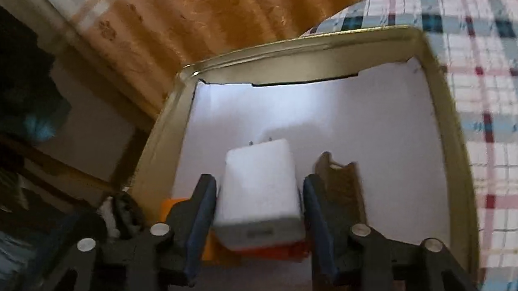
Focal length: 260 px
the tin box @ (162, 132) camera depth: 19.0 cm
